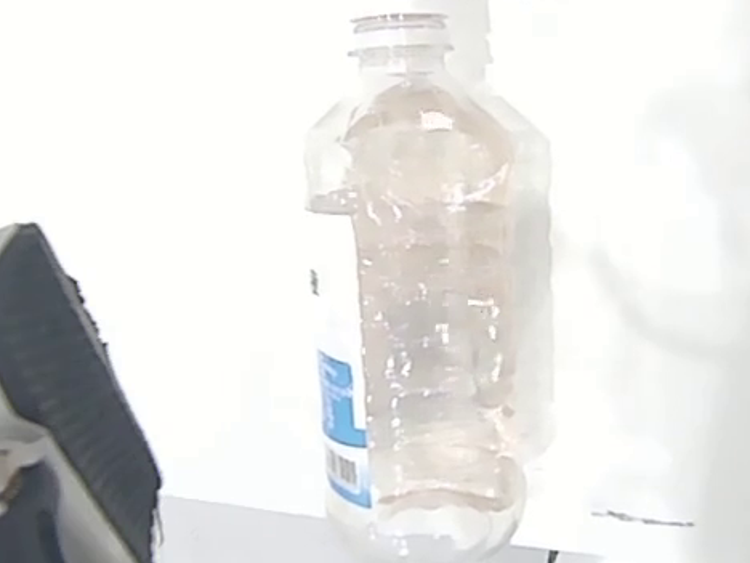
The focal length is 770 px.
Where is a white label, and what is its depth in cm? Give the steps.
Pixel: (334, 262)
Endpoints: (329, 216), (350, 507)
Size in pixels = √((350 - 329)² + (507 - 216)²) = 292 px
Real size ≈ 9.0 cm
Depth = focal length · real size / size in pixels = 770 · 9.0 / 292 = 23.7 cm
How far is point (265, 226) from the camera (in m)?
0.286
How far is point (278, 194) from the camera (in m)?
0.282
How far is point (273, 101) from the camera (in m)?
0.274
